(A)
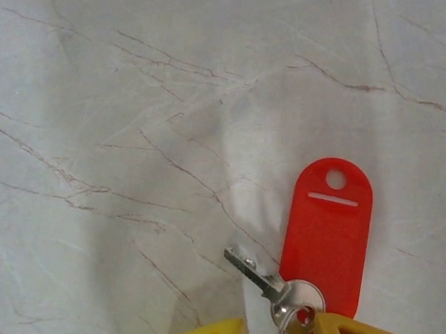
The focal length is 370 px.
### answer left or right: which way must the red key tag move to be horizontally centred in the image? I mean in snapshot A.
left

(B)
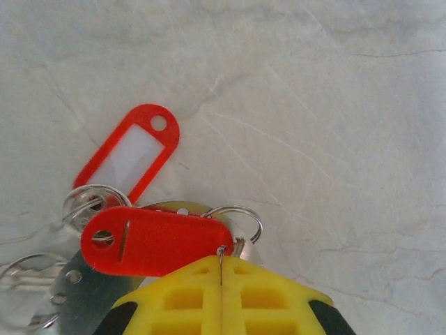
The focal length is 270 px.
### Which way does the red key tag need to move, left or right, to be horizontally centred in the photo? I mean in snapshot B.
right

